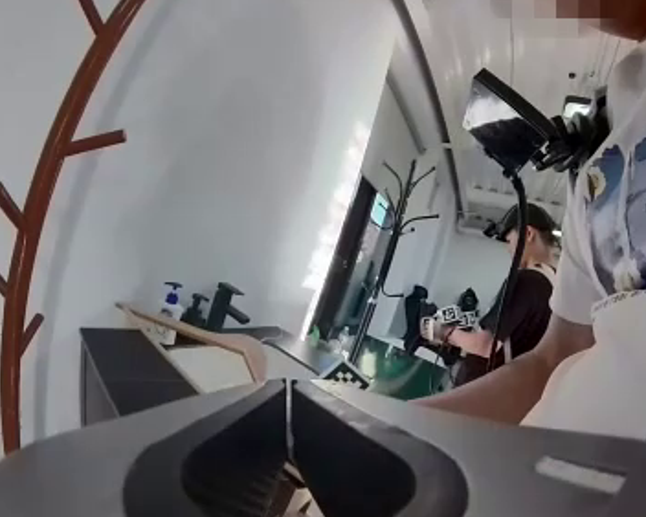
Please report the distance between the lens and the branched pole located at 70,132.

9.9 in

Need depth of the point at 257,233 from the camera.

37.8 in

For this image, determine the depth of the point at 112,259.

22.2 in

How far from the camera would you say the point at 169,285 is?

25.5 in

